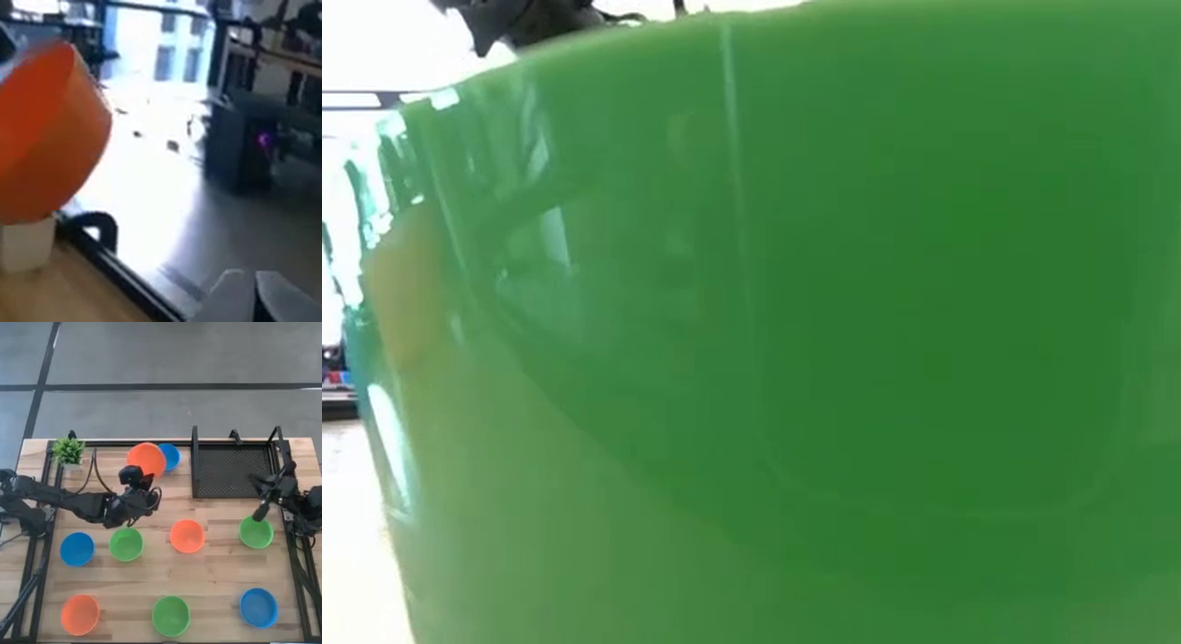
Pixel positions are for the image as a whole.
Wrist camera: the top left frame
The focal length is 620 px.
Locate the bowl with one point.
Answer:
(31, 127)

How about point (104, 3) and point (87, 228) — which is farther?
point (104, 3)

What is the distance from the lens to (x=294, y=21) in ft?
13.705

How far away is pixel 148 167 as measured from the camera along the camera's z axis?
4247 millimetres

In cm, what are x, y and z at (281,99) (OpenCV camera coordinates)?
(81.0, -40.8, 409.3)

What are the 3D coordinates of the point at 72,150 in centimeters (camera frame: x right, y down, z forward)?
(-4.9, -0.5, 35.3)

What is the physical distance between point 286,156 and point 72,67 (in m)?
3.925

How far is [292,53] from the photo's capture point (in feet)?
12.771

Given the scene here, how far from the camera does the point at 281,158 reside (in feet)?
13.761

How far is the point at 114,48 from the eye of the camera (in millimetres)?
5279

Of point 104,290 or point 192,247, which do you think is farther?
point 192,247

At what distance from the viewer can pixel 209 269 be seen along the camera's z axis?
2781 mm

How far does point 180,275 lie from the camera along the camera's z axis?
2.679m

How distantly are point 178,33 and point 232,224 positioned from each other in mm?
2460

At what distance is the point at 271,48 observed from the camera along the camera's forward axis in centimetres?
406.0

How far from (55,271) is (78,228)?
0.327 feet

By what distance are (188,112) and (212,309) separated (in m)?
5.029
